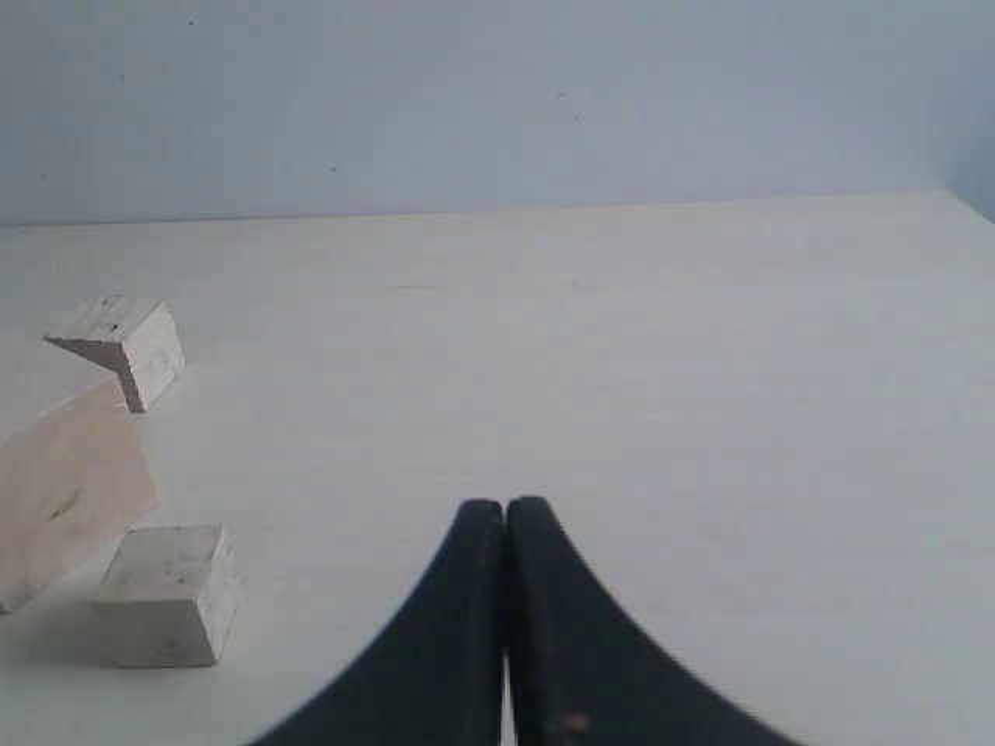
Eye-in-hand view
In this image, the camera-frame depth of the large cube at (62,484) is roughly 336 millimetres.
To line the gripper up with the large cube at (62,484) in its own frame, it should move 187 millimetres to the left and 101 millimetres down.
